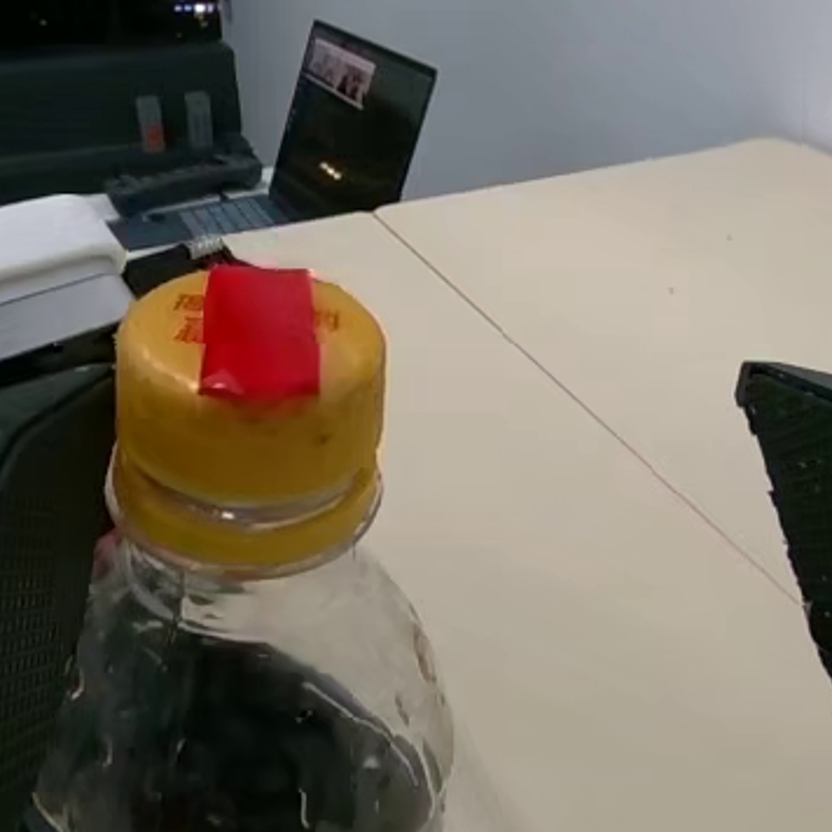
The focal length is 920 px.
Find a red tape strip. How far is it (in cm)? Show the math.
Pixel: (262, 354)
Opposite edges: (204, 334), (314, 334)
Apparent size = 314 − 204 = 110 px
True size ≈ 1.0 cm
Distance = focal length × true size / apparent size = 920 × 1.0 / 110 = 8.4 cm
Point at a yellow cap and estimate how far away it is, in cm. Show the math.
Pixel: (288, 463)
Opposite edges: (120, 415), (379, 432)
Apparent size = √((379 − 120)² + (432 − 415)²) = 260 px
True size ≈ 2.5 cm
Distance = focal length × true size / apparent size = 920 × 2.5 / 260 = 8.8 cm
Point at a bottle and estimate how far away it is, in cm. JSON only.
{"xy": [255, 716], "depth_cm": 10.0}
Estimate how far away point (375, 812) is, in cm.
10.7
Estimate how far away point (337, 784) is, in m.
0.104
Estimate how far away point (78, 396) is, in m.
0.083
